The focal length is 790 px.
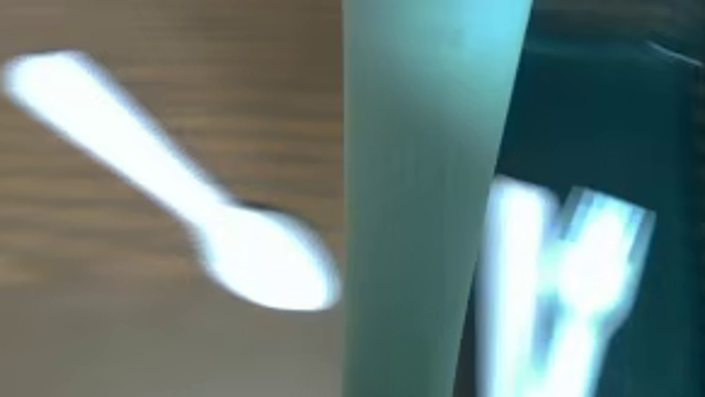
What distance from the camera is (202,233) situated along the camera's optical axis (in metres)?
0.34

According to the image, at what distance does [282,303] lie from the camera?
0.33m

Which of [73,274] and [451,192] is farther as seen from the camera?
[73,274]

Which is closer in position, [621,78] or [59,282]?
[59,282]

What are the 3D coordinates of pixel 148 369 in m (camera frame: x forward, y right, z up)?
(0.326, -0.085, -0.072)

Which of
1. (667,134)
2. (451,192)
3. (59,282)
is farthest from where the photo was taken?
(667,134)

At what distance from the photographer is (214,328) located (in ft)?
1.08

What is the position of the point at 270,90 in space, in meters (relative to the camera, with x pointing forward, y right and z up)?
(0.352, -0.036, 0.046)

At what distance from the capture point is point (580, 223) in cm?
34.4

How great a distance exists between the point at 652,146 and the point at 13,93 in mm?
281

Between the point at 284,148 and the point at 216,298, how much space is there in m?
0.07

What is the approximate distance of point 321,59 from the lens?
355 mm

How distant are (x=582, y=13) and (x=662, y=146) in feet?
0.23

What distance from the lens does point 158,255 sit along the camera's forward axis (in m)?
0.34

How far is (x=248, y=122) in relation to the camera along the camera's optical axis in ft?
1.14

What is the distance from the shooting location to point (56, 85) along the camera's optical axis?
34.7 cm

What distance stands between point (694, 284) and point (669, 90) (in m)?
0.09

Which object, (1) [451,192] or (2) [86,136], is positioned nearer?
(1) [451,192]

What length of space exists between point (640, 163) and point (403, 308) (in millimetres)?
291

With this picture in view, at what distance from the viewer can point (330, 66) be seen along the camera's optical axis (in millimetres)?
354

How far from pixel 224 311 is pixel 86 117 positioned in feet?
0.34

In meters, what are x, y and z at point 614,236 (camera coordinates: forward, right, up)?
(0.343, 0.115, -0.017)

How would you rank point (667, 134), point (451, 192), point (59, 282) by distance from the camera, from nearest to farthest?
point (451, 192) → point (59, 282) → point (667, 134)
